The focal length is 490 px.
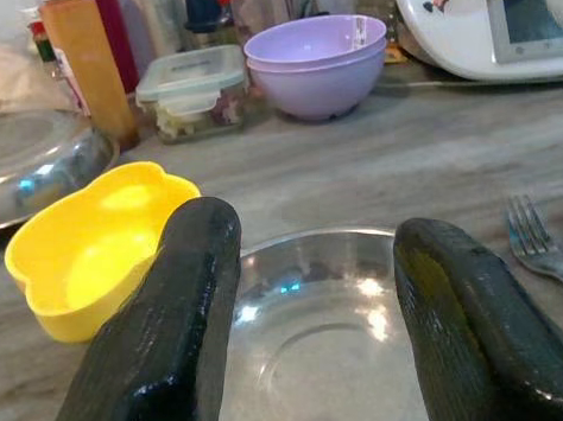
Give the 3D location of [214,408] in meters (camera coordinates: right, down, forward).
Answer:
(-0.010, 0.031, 0.075)

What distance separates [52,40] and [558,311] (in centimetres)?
47.3

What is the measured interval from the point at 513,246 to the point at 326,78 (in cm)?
23.9

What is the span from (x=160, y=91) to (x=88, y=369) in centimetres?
43.1

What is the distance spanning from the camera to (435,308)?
7.9 centimetres

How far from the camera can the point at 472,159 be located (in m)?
0.382

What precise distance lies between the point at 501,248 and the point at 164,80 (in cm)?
36.3

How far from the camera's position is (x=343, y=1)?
65.0 cm

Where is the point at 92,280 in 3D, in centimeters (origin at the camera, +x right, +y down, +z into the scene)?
(-11.5, 4.2, 29.0)

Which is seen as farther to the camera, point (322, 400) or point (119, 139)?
point (119, 139)

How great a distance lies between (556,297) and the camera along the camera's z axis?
0.809 feet

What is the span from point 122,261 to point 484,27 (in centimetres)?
41.1

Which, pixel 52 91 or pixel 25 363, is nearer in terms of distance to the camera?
pixel 25 363

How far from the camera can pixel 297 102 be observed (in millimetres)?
467

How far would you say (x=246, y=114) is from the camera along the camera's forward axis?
1.793 ft

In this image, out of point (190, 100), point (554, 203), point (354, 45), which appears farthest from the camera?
point (354, 45)

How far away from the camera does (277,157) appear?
440mm

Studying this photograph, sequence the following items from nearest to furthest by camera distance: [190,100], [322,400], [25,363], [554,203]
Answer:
[322,400]
[25,363]
[554,203]
[190,100]

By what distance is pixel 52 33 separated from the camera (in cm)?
45.0

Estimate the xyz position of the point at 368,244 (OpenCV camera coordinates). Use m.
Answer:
(0.048, 0.019, 0.264)

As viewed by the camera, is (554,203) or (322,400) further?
(554,203)

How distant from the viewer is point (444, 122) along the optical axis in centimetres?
44.7

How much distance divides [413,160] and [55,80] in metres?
0.378
